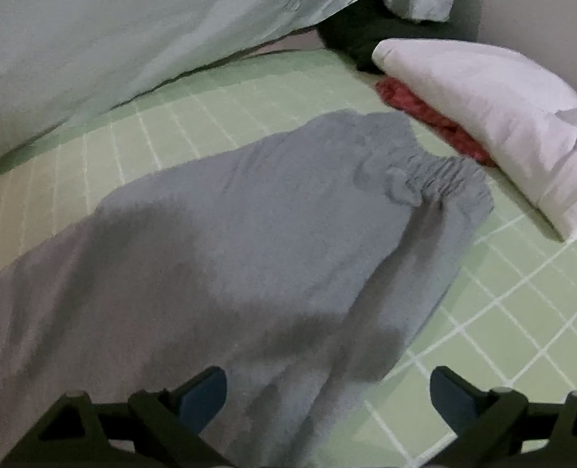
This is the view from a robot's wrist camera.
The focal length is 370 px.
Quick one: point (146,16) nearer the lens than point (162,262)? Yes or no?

no

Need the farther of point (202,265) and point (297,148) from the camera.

point (297,148)

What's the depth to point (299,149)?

29.0cm

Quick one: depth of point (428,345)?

18.6cm

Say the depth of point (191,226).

24.7cm

